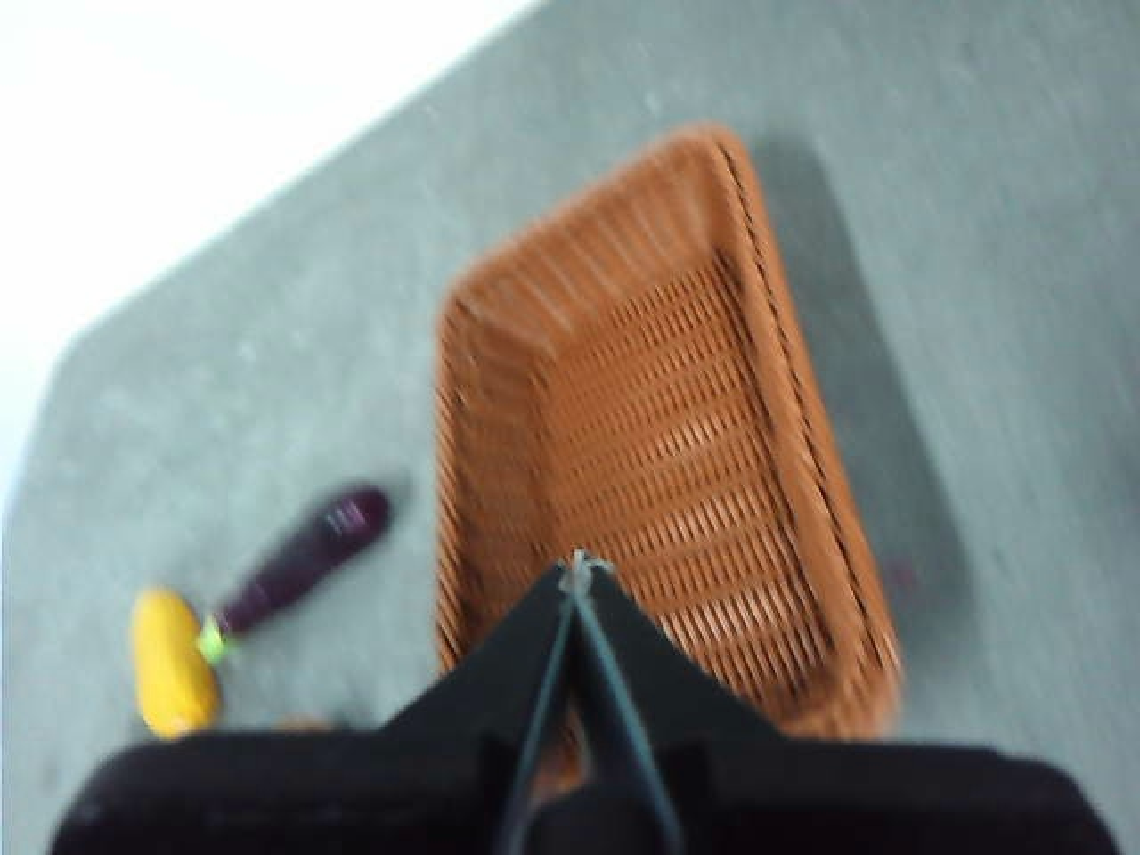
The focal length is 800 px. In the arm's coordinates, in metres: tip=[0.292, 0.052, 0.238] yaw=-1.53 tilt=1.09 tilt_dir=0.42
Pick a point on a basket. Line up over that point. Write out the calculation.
Basket: pixel (631, 410)
Spot straight below the gripper: (956, 816)
Gap right in the image ≈ -0.103 m
Gap up in the image ≈ 0.191 m
Image right, in the arm's axes = (cos(yaw), sin(yaw)) = (cos(-1.53), sin(-1.53)) = (0.041, -0.999)
Image up, in the arm's axes = (-sin(yaw), cos(yaw)) = (0.999, 0.041)
Move = gap right * image right + gap up * image up = -0.103 * (0.041, -0.999) + 0.191 * (0.999, 0.041) = (0.187, 0.111) m
Target = tip + move = (0.292, 0.052) + (0.187, 0.111) = (0.479, 0.163) m
Distance to move = sqrt(0.187^2 + 0.111^2) = 0.217 m
Lined up before moving (within 0.02 m)? 0.217 >= 0.02, so no
